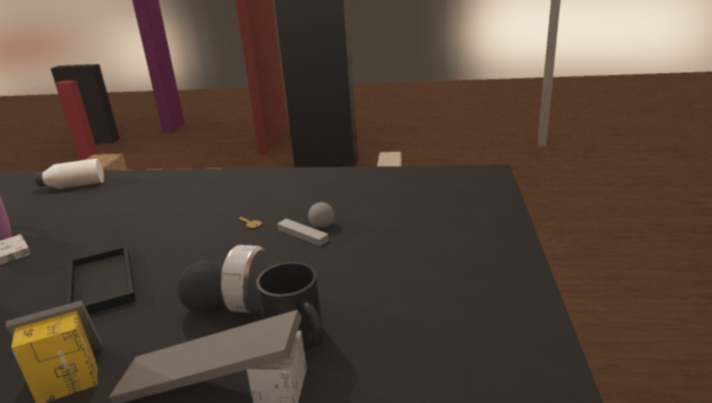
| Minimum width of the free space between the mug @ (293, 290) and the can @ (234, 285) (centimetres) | 2.3 |
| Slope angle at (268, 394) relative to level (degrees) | 90 |
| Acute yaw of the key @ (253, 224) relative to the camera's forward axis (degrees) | 44 |
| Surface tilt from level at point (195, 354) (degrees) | 20 |
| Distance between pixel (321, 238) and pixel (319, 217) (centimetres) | 4.2 |
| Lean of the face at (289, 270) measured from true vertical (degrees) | 0 |
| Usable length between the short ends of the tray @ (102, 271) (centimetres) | 13.5 |
